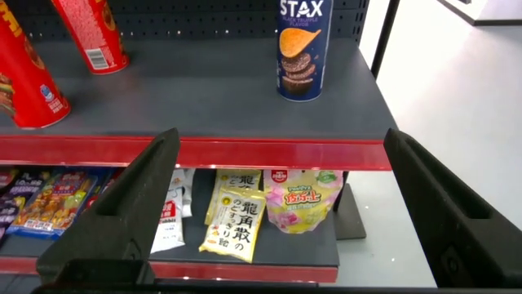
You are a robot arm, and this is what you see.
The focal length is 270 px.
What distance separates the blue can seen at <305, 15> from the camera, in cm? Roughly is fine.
30 cm
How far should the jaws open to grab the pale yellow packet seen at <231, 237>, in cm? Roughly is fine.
12 cm
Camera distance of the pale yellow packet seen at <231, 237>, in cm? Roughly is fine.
68 cm
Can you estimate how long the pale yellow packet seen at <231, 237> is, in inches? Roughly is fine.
7 in
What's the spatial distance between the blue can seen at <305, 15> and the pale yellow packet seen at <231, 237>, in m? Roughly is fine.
0.55 m
